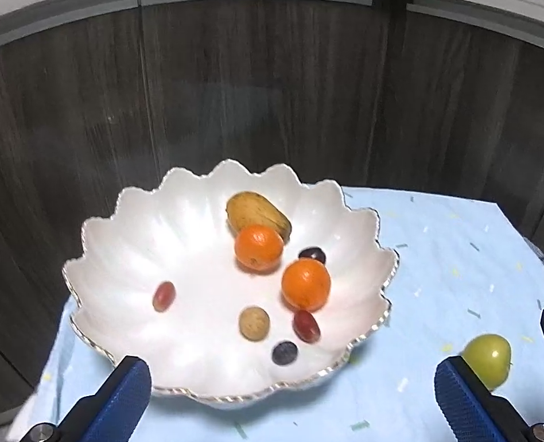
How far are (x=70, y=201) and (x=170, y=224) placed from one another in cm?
19.8

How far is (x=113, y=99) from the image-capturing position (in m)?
0.417

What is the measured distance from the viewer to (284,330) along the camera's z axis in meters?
0.291

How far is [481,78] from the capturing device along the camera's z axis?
448mm

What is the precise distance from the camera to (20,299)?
466 millimetres

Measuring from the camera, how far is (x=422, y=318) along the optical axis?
12.03 inches

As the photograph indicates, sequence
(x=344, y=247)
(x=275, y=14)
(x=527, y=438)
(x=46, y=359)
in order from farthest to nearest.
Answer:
1. (x=46, y=359)
2. (x=275, y=14)
3. (x=344, y=247)
4. (x=527, y=438)

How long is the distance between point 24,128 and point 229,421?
0.418m

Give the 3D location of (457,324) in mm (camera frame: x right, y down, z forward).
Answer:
(180, 97, 298)

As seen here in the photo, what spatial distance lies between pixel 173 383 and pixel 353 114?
1.899ft

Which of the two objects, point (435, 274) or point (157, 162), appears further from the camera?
point (157, 162)

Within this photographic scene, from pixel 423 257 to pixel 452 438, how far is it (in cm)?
21.4

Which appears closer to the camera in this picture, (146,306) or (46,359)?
(146,306)

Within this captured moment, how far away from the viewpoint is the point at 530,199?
43.3cm

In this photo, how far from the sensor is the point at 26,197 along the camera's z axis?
16.05 inches

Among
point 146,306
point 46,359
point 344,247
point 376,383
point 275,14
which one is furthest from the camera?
point 46,359

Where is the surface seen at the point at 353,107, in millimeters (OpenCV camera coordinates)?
(152, -220, 643)

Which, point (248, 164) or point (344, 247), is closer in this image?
point (344, 247)

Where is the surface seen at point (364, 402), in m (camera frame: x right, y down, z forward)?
(0.071, 0.140, 0.241)

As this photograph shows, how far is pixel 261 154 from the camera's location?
594 mm

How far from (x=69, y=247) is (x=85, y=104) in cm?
22.0

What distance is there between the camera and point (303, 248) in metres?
0.372

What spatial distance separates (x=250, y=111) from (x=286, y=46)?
0.389 ft
